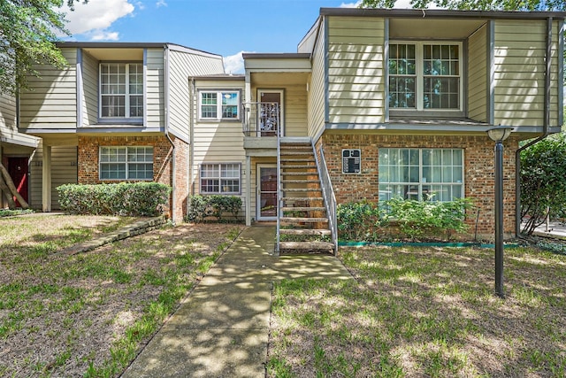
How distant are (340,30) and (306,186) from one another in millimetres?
4440

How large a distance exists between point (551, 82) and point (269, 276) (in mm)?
8453

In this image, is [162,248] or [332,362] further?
[162,248]

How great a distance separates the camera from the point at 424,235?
23.9ft

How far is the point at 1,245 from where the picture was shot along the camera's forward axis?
5.70 m

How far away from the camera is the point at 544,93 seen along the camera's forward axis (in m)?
7.14

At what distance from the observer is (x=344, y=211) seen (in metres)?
6.95

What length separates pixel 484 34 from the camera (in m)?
7.29

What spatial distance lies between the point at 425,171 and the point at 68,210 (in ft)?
37.1

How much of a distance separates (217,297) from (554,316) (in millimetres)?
3867

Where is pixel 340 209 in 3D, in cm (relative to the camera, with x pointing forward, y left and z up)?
(698, -139, -50)

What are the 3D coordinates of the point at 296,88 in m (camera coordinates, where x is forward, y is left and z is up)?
(11.26, -0.54, 3.97)

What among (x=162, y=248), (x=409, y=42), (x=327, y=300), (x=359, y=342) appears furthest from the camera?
(x=409, y=42)

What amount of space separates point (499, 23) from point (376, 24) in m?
3.12

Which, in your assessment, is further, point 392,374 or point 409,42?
point 409,42

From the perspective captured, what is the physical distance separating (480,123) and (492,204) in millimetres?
2143

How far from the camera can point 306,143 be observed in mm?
9711

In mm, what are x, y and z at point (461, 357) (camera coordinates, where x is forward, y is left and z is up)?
(2387, -1487, -1402)

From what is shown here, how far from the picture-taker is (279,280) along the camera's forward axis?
427 centimetres

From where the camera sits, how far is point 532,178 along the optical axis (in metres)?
7.68

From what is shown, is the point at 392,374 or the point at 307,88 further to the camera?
the point at 307,88

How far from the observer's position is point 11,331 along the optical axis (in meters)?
2.72

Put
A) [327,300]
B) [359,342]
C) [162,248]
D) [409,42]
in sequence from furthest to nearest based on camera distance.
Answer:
[409,42]
[162,248]
[327,300]
[359,342]
